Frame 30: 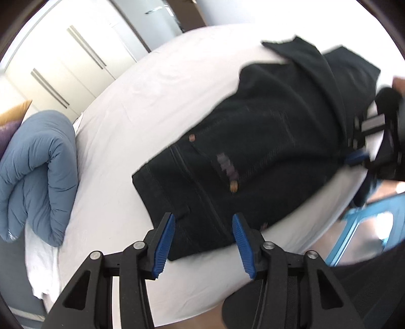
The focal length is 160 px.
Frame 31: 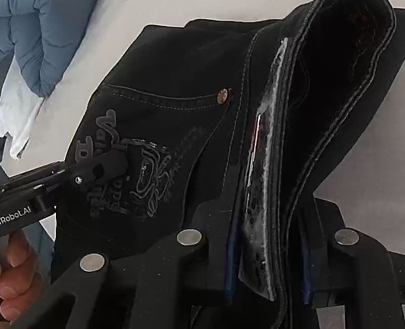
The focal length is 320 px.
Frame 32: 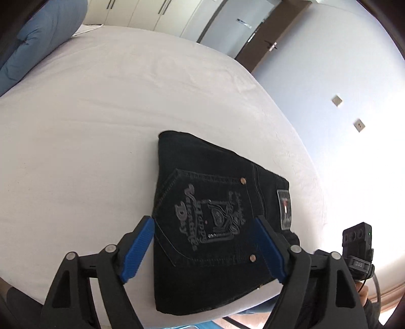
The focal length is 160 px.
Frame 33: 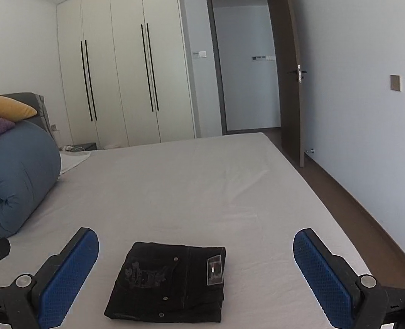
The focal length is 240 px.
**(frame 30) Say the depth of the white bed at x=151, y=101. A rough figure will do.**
~17 inches.

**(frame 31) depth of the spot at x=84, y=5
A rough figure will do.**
~31 inches.

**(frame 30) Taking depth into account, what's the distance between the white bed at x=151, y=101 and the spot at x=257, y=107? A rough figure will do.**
~13 inches.

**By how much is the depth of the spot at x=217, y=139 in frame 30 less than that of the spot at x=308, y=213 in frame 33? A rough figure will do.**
24 inches.

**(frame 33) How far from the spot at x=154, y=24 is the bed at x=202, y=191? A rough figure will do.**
~103 inches.

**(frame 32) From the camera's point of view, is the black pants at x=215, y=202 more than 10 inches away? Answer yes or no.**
No.

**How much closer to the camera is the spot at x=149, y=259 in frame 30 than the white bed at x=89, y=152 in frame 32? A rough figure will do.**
5 inches.

